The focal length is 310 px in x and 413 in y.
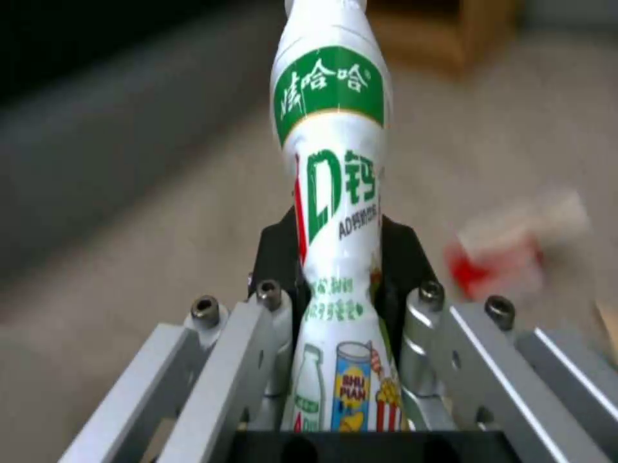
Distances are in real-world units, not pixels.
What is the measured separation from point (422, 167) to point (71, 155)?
0.554 m

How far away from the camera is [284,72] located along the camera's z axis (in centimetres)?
11.1

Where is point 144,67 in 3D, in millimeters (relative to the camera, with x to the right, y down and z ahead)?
(-282, -209, 525)

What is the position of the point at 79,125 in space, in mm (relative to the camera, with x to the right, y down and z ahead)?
(-353, -121, 471)

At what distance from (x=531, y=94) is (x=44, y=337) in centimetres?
88.9

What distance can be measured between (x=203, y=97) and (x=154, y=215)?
0.665 feet

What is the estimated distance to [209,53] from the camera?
61.7 cm

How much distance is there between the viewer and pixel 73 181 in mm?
491

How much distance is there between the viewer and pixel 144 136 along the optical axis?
55.1cm

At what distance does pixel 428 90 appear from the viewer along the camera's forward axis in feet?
2.299

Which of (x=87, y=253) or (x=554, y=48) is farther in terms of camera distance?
(x=554, y=48)

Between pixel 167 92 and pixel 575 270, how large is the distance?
63.7 centimetres

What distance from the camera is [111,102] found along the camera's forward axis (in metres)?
0.495

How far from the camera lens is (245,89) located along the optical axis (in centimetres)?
71.9

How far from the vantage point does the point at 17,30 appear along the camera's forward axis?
421 mm

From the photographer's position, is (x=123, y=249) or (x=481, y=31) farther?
(x=481, y=31)

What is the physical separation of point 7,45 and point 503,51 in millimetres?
982

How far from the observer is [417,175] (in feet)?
1.640

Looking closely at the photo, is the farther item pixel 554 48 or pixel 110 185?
pixel 554 48

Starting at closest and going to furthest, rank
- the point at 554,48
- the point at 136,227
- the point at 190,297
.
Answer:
1. the point at 190,297
2. the point at 136,227
3. the point at 554,48

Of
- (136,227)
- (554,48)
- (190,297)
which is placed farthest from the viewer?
(554,48)

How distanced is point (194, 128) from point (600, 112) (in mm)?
752

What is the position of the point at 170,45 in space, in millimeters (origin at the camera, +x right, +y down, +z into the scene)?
(-254, -251, 560)
